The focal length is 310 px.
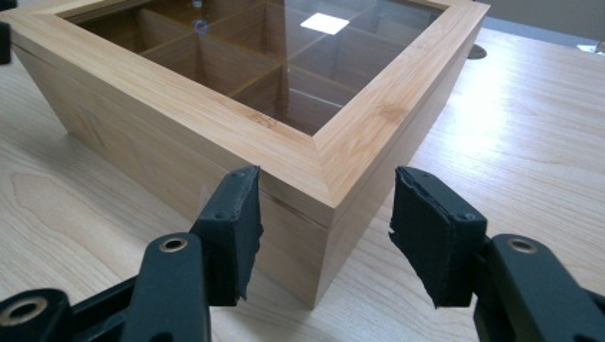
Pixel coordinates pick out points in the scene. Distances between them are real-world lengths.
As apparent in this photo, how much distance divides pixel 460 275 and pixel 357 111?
0.064 meters

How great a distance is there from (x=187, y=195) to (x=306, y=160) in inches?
3.88

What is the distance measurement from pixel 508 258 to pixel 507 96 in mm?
303

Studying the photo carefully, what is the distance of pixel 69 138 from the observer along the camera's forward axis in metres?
0.235

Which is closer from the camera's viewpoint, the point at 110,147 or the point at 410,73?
the point at 410,73

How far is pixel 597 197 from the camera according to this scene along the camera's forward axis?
0.216 m

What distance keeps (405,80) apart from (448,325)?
12.3 cm

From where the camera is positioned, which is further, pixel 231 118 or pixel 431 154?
pixel 431 154

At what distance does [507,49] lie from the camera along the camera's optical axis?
0.375 m

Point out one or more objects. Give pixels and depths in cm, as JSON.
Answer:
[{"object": "box", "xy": [179, 91], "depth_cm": 12.0}]

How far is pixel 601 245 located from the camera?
189mm

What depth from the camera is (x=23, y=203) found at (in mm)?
194

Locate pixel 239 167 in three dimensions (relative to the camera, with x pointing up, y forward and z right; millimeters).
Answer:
(1, 96, -19)

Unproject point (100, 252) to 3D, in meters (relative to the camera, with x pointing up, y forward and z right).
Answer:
(-0.046, 0.173, -0.113)

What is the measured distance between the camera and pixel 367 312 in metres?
0.157

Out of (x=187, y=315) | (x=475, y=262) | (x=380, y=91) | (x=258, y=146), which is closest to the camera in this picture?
(x=187, y=315)

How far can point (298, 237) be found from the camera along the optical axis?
10.0 cm

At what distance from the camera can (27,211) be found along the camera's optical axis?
0.621ft
